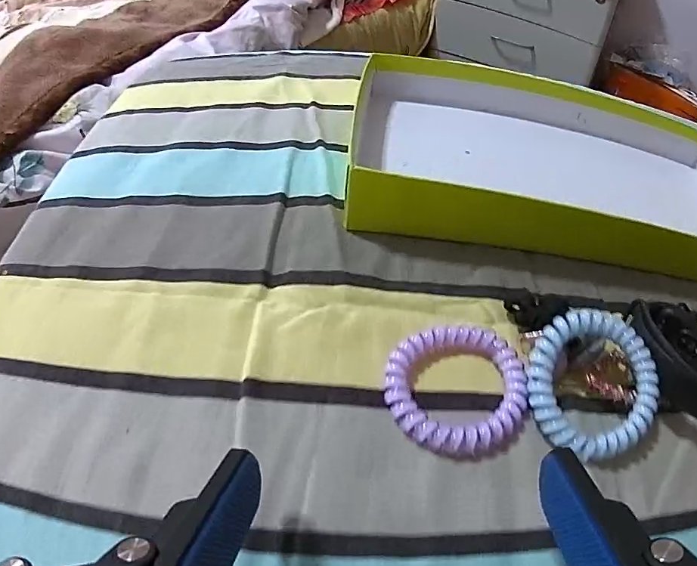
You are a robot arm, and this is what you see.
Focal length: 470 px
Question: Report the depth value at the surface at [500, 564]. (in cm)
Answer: ~12.0 centimeters

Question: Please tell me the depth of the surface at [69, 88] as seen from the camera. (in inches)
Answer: ~17.1 inches

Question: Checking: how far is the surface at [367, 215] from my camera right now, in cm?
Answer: ~20.8 centimeters

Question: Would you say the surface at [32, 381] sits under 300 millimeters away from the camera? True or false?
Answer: True

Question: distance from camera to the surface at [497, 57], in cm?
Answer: ~95.9 centimeters

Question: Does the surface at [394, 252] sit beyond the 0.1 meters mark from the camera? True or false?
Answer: True

